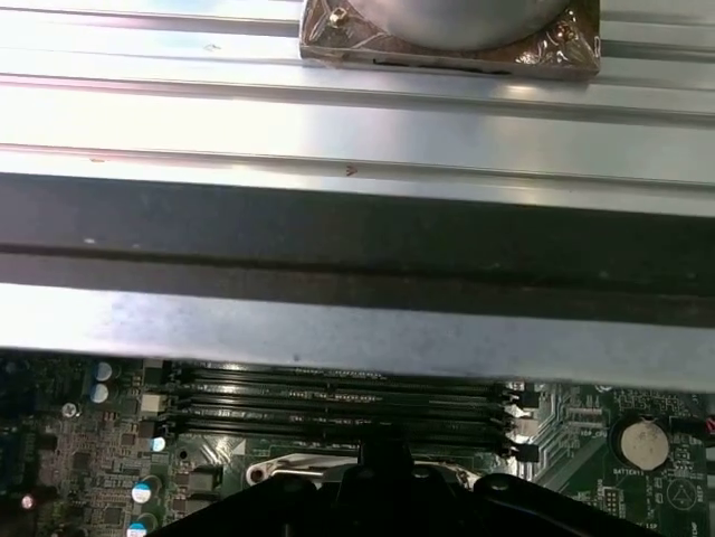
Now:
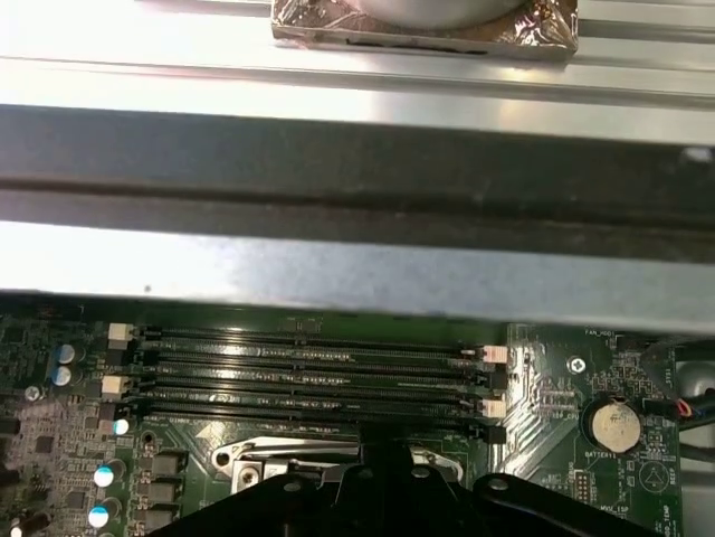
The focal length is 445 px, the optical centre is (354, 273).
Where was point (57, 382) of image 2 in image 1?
[95, 399]
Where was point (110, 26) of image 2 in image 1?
[139, 45]
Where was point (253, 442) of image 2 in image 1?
[286, 459]
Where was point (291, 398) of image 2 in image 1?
[324, 416]
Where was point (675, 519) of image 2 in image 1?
[703, 536]
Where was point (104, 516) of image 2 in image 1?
[142, 532]
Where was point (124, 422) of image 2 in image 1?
[161, 439]
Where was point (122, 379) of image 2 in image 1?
[161, 398]
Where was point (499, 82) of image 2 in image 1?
[524, 101]
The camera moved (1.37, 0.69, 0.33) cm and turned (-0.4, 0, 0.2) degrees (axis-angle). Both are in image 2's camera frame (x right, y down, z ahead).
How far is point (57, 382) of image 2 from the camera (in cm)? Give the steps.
In image 1: (95, 399)
Lens distortion: small
Without the rotation = (95, 399) rotated by (0.4, 0, -0.2) degrees = (96, 397)
Shift in x = 96 − 57 = 39 px
Pixels from centre = 96 − 354 = -258 px
Depth = (focal length × move right − pixels from centre × move ahead) ÷ shift = (445 × 1.37 − (-258) × 0.33) ÷ 39 = (609.65 − (-85.14)) ÷ 39 = 694.79 ÷ 39 = 17.8 cm
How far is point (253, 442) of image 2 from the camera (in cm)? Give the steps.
In image 1: (286, 459)
Lens distortion: small
Without the rotation = (286, 459) rotated by (0.4, 0, -0.2) degrees = (287, 456)
Shift in x = 287 − 253 = 34 px
Pixels from centre = 287 − 354 = -67 px
Depth = (focal length × move right − pixels from centre × move ahead) ÷ shift = (445 × 1.37 − (-67) × 0.33) ÷ 34 = (609.65 − (-22.11)) ÷ 34 = 631.76 ÷ 34 = 18.6 cm
